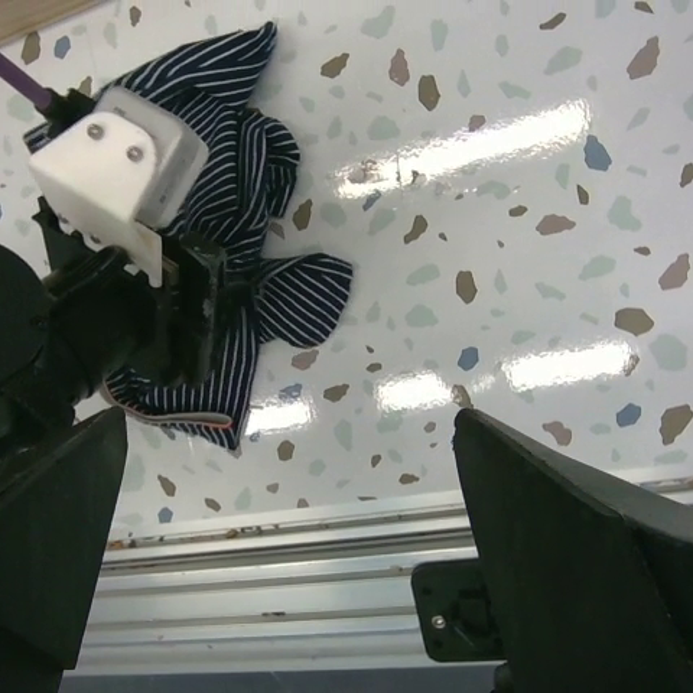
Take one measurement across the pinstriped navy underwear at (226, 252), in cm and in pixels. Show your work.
Real size ≈ 26.7 cm
Edge pixels: (218, 38), (234, 448)
Apparent size = √((234 − 218)² + (448 − 38)²) = 410 px
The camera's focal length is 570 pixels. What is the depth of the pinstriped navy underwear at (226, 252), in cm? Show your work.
Depth = focal length × real size / apparent size = 570 × 26.7 / 410 = 37.1 cm
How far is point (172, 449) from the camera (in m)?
0.43
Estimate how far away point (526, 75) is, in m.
0.33
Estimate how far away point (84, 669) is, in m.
0.49
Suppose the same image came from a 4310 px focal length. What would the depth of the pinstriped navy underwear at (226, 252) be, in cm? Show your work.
Depth = focal length × real size / apparent size = 4310 × 26.7 / 410 = 280.7 cm
